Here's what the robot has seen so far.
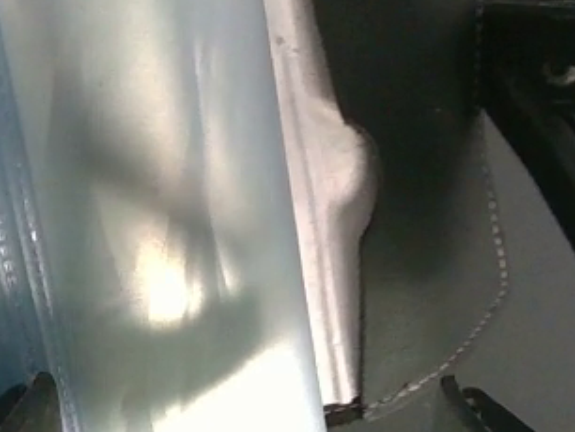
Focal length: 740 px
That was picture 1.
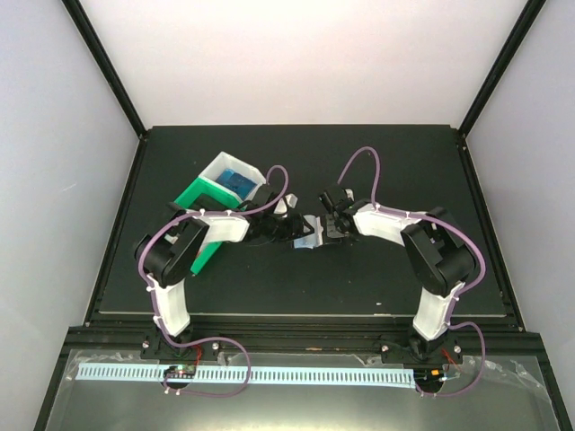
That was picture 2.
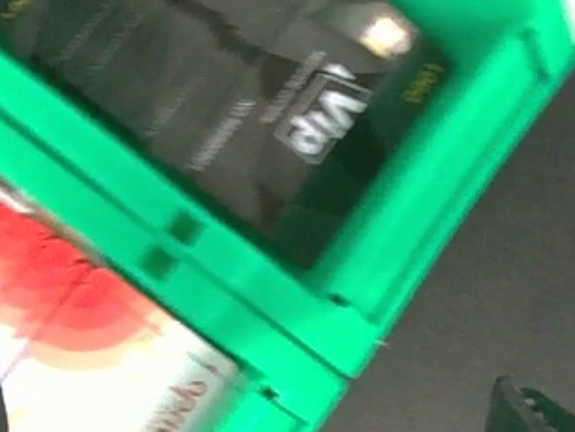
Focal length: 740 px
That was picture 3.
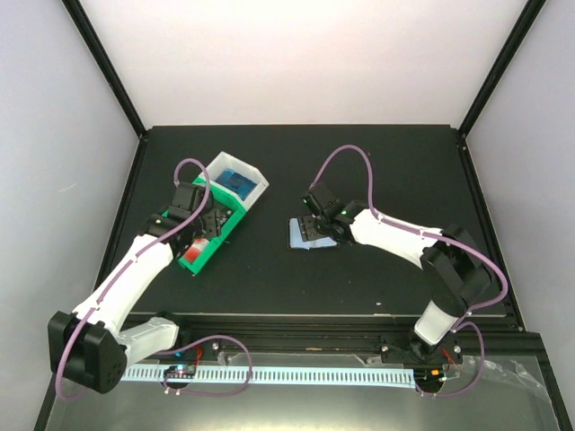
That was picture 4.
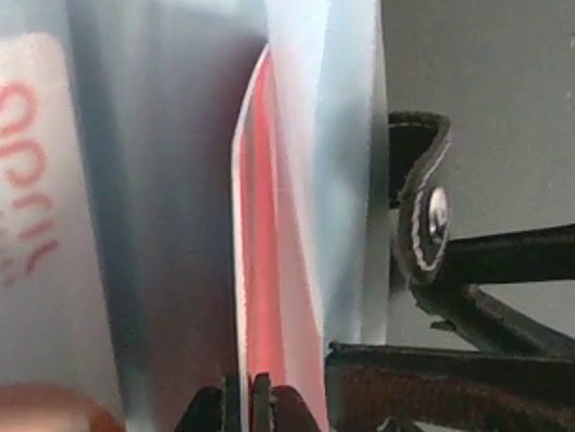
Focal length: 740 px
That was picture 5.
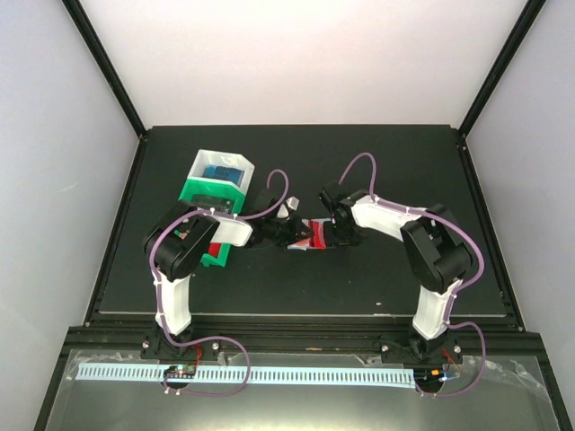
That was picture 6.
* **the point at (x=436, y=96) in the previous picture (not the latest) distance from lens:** 18.8 cm.
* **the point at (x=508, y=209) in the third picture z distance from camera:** 24.9 cm.
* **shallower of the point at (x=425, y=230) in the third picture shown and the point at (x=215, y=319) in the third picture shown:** The point at (x=215, y=319) in the third picture shown.
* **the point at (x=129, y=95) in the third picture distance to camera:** 22.5 cm.
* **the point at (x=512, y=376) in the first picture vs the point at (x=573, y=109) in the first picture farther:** The point at (x=512, y=376) in the first picture.
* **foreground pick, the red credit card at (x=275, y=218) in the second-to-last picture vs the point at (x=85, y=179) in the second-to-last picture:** The point at (x=85, y=179) in the second-to-last picture.
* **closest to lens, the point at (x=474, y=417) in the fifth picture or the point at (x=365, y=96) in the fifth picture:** The point at (x=474, y=417) in the fifth picture.
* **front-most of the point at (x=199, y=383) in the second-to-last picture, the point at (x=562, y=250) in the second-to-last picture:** The point at (x=199, y=383) in the second-to-last picture.
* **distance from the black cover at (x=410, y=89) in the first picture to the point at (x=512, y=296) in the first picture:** 11.4 cm.
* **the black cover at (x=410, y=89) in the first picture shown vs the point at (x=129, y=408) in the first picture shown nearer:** The point at (x=129, y=408) in the first picture shown.
